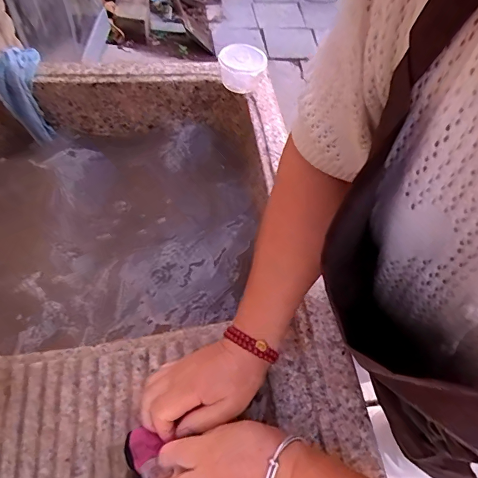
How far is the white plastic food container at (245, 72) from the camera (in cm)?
67.7
